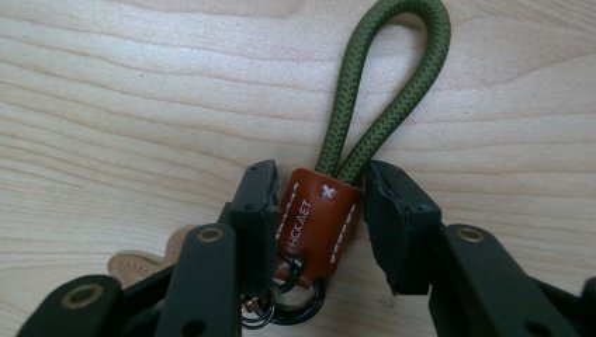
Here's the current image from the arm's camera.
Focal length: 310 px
[INFO] the tan leather tag distance from lens: 112 mm.
[INFO] direct distance the spot at pixel (319, 176)–the spot at pixel (574, 249): 103 mm.
